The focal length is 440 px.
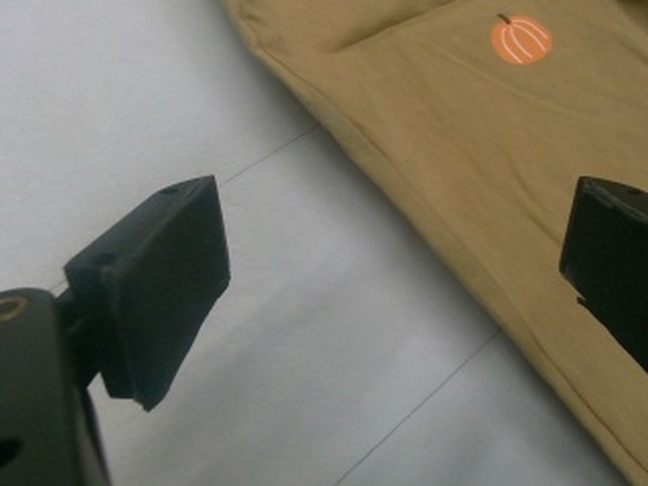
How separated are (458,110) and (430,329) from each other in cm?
8.2

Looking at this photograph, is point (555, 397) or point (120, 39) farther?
point (120, 39)

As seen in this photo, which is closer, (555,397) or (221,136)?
(555,397)

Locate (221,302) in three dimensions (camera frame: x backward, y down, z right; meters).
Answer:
(-0.132, 0.018, -0.030)

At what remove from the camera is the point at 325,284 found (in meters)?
0.134

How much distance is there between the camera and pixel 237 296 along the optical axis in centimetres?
13.3

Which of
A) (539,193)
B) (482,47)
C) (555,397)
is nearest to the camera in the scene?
(555,397)

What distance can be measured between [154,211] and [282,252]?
5.9 centimetres

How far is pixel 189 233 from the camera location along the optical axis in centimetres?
8.7

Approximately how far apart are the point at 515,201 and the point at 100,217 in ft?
0.442

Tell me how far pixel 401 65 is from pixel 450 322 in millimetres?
99

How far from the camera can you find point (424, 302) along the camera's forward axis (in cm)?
13.1

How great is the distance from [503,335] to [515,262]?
0.024 meters

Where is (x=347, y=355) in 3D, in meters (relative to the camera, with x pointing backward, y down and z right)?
(-0.125, 0.032, 0.007)

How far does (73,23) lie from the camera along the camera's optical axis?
0.181m

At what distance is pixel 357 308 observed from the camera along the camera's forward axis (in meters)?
0.131

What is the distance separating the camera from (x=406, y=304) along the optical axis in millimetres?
131

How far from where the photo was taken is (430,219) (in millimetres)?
131

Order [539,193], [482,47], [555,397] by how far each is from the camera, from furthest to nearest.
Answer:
[482,47] > [539,193] > [555,397]

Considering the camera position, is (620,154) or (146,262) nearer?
(146,262)

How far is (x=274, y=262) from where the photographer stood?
0.138 m

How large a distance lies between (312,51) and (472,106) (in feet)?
0.205

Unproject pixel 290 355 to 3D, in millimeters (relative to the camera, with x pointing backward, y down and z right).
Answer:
(-125, 32, -9)
